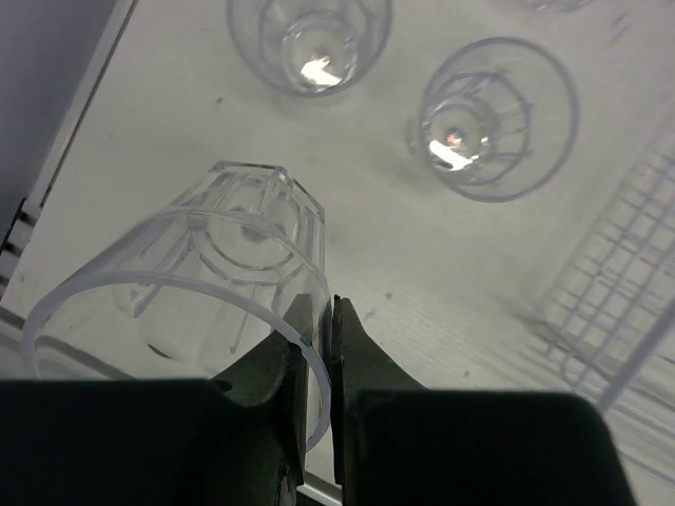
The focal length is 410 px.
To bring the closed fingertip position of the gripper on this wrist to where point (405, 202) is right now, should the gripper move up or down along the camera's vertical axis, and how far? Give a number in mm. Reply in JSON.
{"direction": "up", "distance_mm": 65}

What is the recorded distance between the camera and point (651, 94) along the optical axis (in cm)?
29.2

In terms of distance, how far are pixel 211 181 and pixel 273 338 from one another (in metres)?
0.232

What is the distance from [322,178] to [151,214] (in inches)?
5.25

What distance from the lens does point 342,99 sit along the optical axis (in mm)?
296

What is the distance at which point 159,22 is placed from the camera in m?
0.288

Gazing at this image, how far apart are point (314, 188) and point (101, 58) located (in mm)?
180

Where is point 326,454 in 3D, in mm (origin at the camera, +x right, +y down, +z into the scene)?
(-15, 169, 348)

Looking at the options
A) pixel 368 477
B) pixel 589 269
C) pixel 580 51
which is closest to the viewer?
pixel 368 477

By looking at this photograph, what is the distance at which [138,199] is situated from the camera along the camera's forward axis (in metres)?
0.311

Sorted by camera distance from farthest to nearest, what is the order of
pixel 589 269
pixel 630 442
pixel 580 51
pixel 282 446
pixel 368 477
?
pixel 630 442
pixel 589 269
pixel 580 51
pixel 282 446
pixel 368 477

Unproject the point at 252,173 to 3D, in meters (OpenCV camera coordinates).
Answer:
(-0.068, -0.062, 0.305)

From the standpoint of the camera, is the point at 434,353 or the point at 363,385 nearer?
the point at 363,385

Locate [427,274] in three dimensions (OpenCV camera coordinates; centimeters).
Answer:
(6.5, 1.4, 31.9)

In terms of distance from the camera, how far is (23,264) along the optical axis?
1.052 ft

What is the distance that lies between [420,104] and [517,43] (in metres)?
0.079

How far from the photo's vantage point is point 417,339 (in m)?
0.329

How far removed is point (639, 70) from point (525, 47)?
8.3cm

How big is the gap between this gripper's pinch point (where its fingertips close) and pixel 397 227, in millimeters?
178

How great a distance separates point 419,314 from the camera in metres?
0.325

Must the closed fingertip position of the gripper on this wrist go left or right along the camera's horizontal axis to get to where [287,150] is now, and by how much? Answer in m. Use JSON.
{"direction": "left", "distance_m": 0.034}

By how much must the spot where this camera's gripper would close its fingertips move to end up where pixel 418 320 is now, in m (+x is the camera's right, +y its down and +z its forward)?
(0.067, 0.027, 0.178)

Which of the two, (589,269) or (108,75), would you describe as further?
(589,269)

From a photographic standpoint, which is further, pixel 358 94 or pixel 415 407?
pixel 358 94

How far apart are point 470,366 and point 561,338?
75 mm

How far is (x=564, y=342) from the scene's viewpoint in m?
0.327

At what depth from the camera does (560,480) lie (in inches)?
1.16
